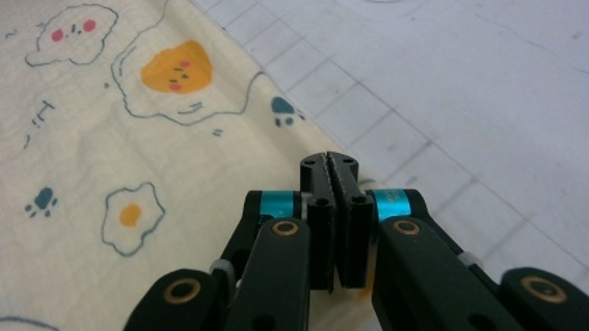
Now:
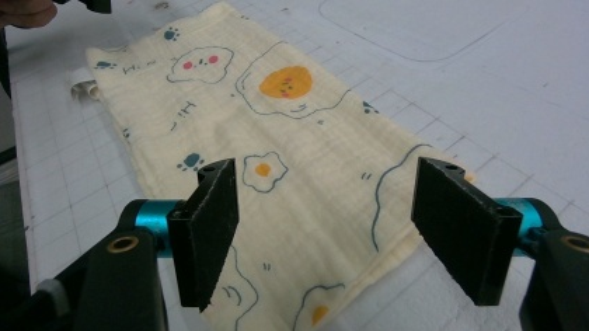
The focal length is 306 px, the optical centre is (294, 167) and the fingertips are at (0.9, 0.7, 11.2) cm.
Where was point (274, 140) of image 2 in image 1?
[150, 163]
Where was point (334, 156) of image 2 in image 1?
[231, 191]
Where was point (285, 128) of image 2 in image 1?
[167, 141]
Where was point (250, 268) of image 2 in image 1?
out of view
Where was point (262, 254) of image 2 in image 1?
out of view
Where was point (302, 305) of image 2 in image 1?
out of view
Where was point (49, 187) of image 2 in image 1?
out of view
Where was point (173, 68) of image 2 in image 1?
[38, 40]
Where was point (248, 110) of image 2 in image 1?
[123, 110]
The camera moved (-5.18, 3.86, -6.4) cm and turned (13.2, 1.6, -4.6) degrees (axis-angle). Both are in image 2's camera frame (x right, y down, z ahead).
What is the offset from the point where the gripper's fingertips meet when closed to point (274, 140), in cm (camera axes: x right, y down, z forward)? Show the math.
Same point in image 1: (150, 163)
Lens distortion: small
Corrected for the turn = (150, 163) rotated by (-13.2, -1.6, 4.6) degrees = (134, 222)
Shift in x = 134 - 274 = -140 px
Pixels from centre = 134 - 294 = -160 px
Depth = (focal length * move right - pixels from centre * move ahead) / shift = (306 * (-5.18) - (-160) * (-6.4)) / (-140) = (-1585.08 - 1024) / (-140) = -2609.08 / (-140) = 18.6 cm
Right of the camera = (x - centre x) * depth / focal length = (274 - 294) * 18.6 / 306 = -1.2 cm
Down from the camera = (y - centre y) * depth / focal length = (140 - 167) * 18.6 / 306 = -1.6 cm
From the fingertips = (right, down, depth) - fingertips = (-1.2, -1.6, 18.6) - (0.9, 0.7, 11.2) = (-2.1, -2.3, 7.4) cm
Would the fingertips close on that exact spot? no
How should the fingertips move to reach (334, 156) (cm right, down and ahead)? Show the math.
Same point in image 1: (231, 191)
Lens distortion: small
Corrected for the turn = (231, 191) rotated by (-13.2, -1.6, 4.6) degrees = (214, 259)
Shift in x = 214 - 334 = -120 px
Pixels from centre = 214 - 294 = -80 px
Depth = (focal length * move right - pixels from centre * move ahead) / shift = (306 * (-5.18) - (-80) * (-6.4)) / (-120) = (-1585.08 - 512) / (-120) = -2097.08 / (-120) = 17.5 cm
Right of the camera = (x - centre x) * depth / focal length = (334 - 294) * 17.5 / 306 = 2.3 cm
Down from the camera = (y - centre y) * depth / focal length = (156 - 167) * 17.5 / 306 = -0.6 cm
From the fingertips = (right, down, depth) - fingertips = (2.3, -0.6, 17.5) - (0.9, 0.7, 11.2) = (1.4, -1.3, 6.3) cm
Would the fingertips close on that exact spot? no
